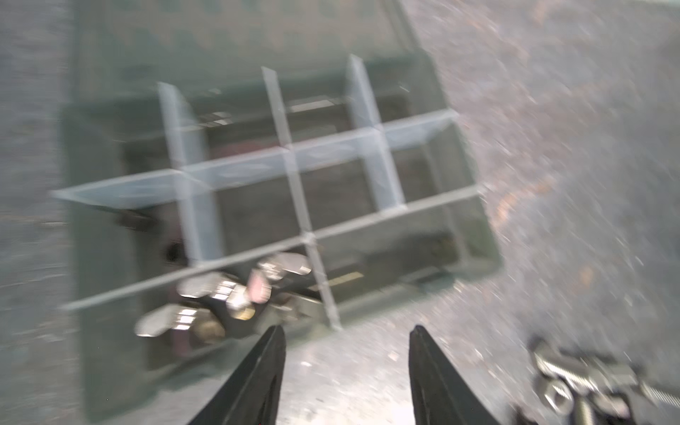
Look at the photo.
* **sensor-to-surface at [372, 194] distance:** 236 mm.
* **sensor-to-surface at [591, 155] distance:** 292 mm.
* **sensor-to-surface at [226, 407] distance:** 61 mm.
* **sensor-to-surface at [584, 106] distance:** 305 mm.
* **sensor-to-surface at [331, 288] distance:** 215 mm.
* **sensor-to-surface at [151, 139] distance:** 214 mm.
* **measured distance the surface at [584, 106] to the surface at [151, 139]:** 497 mm.
* **depth of the surface at [596, 411]:** 222 mm.
